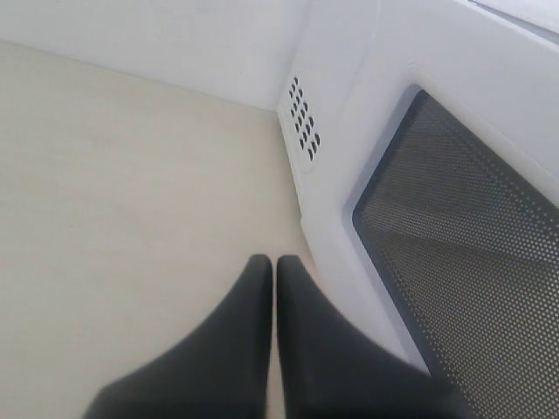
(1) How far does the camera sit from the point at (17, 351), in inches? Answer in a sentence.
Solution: In camera coordinates, the point at (17, 351) has a depth of 9.8in.
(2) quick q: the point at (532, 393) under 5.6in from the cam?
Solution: no
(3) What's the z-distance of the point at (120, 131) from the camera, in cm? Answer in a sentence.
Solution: The depth of the point at (120, 131) is 47.7cm.
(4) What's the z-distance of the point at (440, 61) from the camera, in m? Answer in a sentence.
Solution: The distance from the camera to the point at (440, 61) is 0.271m.
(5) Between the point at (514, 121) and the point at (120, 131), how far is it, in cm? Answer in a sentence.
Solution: A straight line from the point at (120, 131) to the point at (514, 121) would be 39.4cm long.
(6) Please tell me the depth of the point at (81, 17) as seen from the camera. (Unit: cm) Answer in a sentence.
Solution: The point at (81, 17) sits 54.6cm from the camera.
